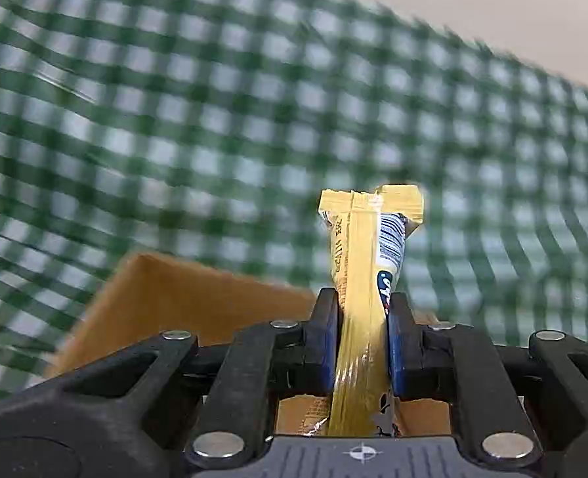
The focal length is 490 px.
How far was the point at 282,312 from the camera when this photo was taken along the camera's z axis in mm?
432

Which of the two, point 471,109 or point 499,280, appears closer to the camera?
point 499,280

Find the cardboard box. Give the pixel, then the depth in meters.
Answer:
[172,293], 0.428 meters

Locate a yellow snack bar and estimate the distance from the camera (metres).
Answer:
(366,273), 0.141 metres

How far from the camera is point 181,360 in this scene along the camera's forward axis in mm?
86

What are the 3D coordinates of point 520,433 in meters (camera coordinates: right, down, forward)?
(0.030, 0.027, 0.058)

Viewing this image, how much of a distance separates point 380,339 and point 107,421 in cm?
8.0

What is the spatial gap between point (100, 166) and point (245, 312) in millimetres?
310

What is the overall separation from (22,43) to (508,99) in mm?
744

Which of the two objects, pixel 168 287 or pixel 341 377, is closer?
pixel 341 377

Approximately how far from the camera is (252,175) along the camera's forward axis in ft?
2.169

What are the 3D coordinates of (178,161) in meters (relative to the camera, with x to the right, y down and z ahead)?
(-0.156, -0.101, 0.639)

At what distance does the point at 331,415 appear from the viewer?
11.5 centimetres

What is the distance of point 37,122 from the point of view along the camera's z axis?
574mm

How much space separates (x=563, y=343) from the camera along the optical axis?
3.25 inches

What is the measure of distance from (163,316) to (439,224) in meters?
0.425

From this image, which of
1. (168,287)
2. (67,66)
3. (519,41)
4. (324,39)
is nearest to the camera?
(168,287)

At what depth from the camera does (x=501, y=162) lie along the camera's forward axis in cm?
71.4

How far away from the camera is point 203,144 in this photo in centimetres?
65.0
